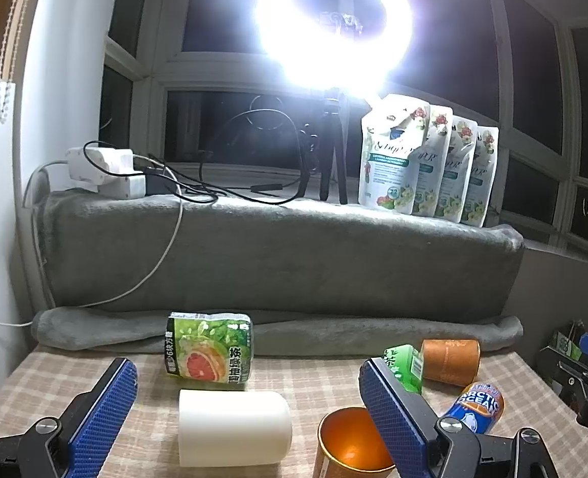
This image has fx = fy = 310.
What is the true 3D distance from the grapefruit-print can at pixel 212,357 to the white cup at pixel 234,428 in mm? Roughly is fine. Use a full sentence.
Measured point to point, the grapefruit-print can at pixel 212,357 and the white cup at pixel 234,428 are 108mm apart.
please estimate depth for the white cup at pixel 234,428
In mm, please. Roughly is fine. Use a full sentence.
From the viewpoint of this photo, the white cup at pixel 234,428 is 215mm away.
Camera-wise, point 6,349 or point 342,100, which is closer? Use a full sentence.
The nearer to the camera, of point 6,349 and point 342,100, is point 6,349.
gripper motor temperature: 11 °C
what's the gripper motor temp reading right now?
The gripper motor is reading 11 °C.
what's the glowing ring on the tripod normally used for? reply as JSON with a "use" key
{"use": "lighting a scene for photos or video"}
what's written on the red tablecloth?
cloth is beige plaid, not red
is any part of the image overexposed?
yes, top center is blown out
